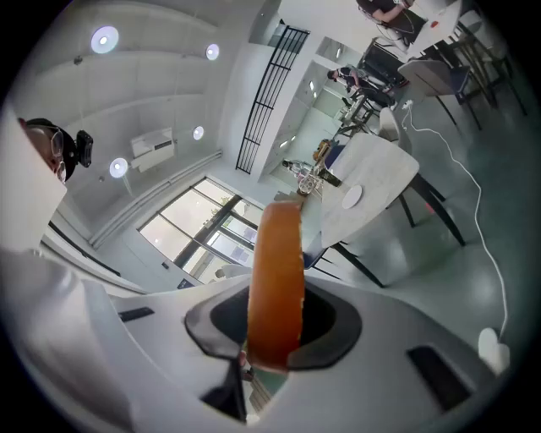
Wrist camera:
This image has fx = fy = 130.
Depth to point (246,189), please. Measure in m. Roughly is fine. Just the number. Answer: 5.12
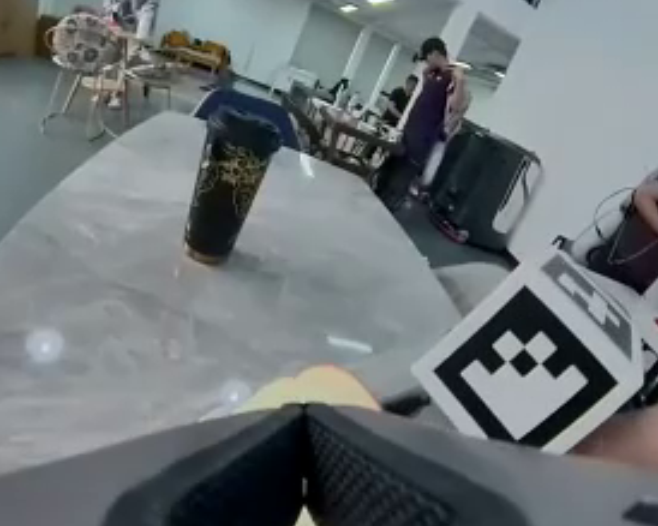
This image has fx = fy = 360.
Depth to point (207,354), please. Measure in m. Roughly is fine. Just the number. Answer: 0.34
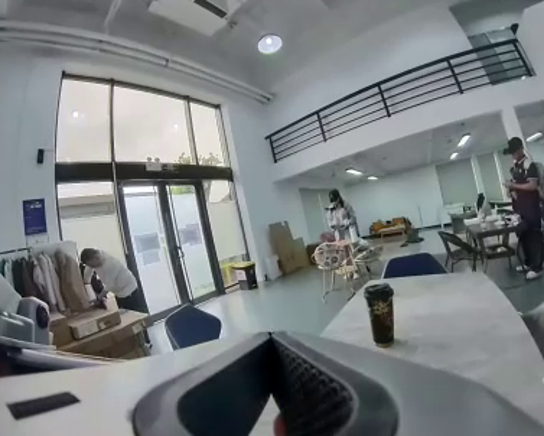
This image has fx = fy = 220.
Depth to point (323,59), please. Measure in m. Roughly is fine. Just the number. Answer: 4.37
